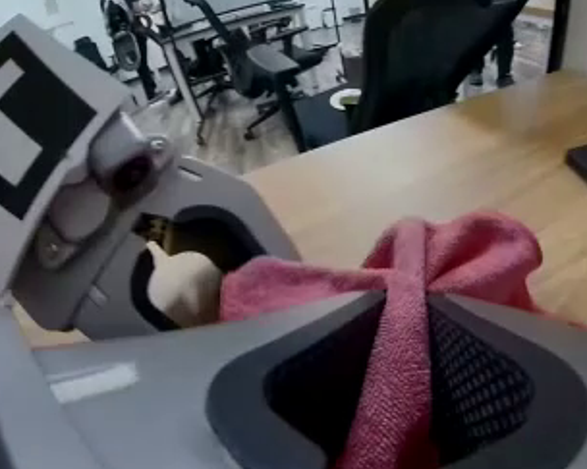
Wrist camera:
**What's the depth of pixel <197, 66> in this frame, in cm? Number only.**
265.5

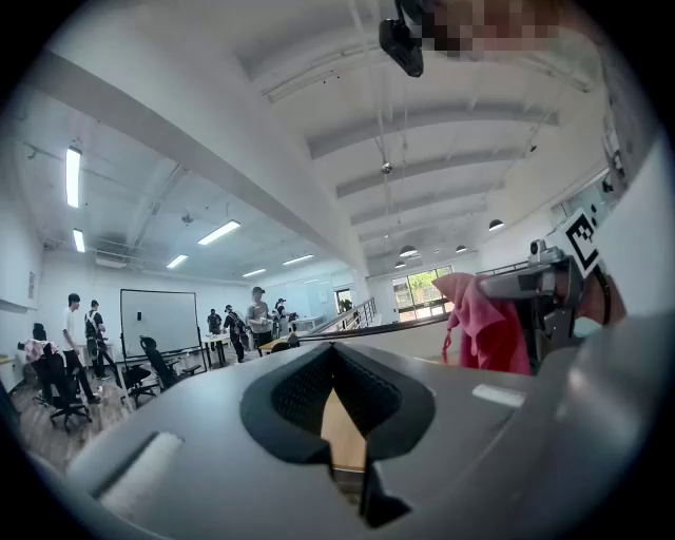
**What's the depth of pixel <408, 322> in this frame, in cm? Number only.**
109.8

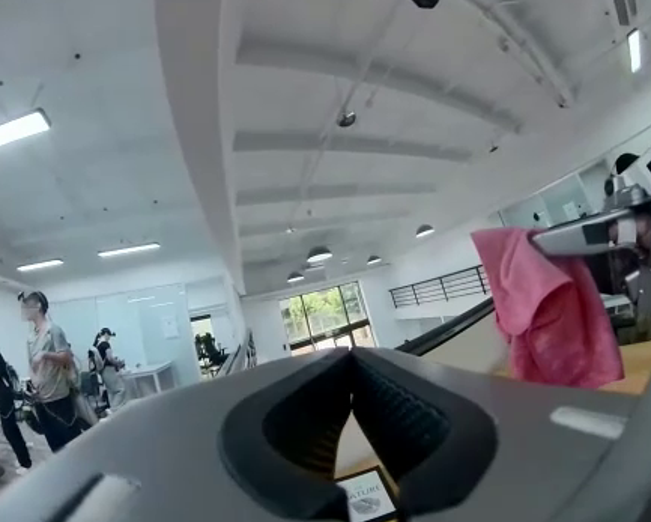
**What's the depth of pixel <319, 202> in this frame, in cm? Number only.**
543.2

